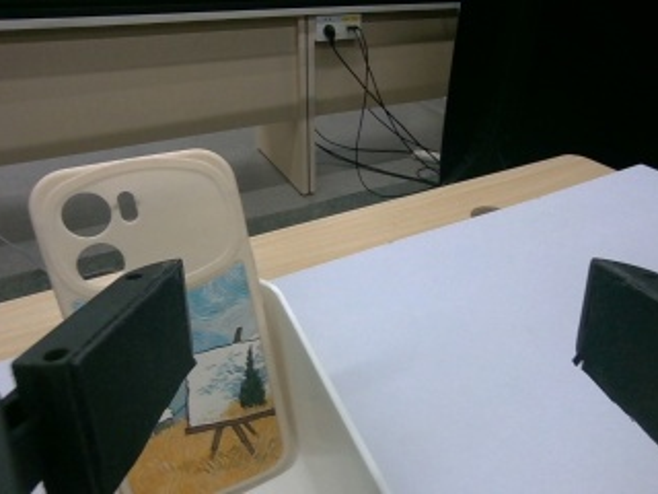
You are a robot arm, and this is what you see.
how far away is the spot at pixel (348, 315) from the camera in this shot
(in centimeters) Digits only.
33.8

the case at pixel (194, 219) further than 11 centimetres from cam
yes

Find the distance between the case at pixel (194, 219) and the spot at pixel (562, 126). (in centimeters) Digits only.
134.3

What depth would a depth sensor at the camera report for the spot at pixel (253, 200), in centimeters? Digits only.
181.4

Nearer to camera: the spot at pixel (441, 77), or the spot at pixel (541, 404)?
spot at pixel (541, 404)

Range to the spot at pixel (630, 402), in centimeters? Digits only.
8.0

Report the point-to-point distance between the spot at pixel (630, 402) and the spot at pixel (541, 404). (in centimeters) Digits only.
22.0

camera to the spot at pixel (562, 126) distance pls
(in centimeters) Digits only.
126.5

